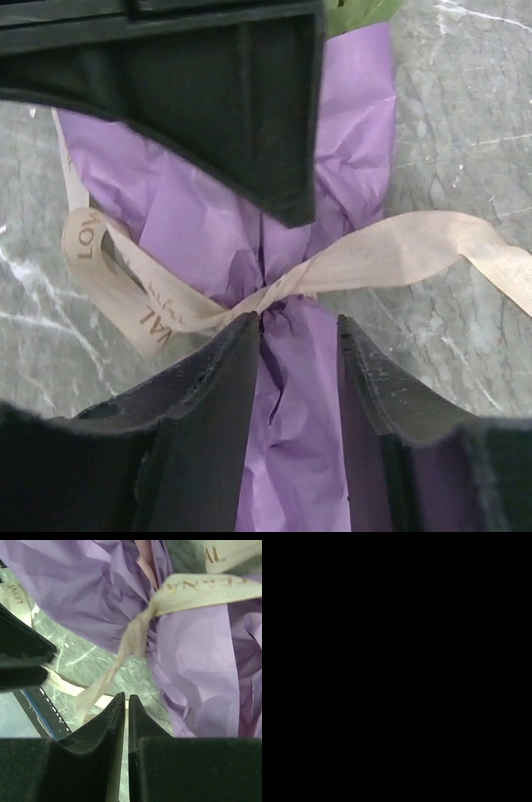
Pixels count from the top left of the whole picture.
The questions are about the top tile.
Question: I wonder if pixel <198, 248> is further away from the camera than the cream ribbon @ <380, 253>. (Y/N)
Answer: Y

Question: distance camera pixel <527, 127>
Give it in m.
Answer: approximately 0.255 m

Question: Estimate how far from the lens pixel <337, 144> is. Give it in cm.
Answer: approximately 23.4 cm

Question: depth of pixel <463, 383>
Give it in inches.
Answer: approximately 9.3 in

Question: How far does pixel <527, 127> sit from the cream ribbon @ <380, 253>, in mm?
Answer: approximately 141 mm

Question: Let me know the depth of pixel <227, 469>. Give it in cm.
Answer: approximately 9.4 cm

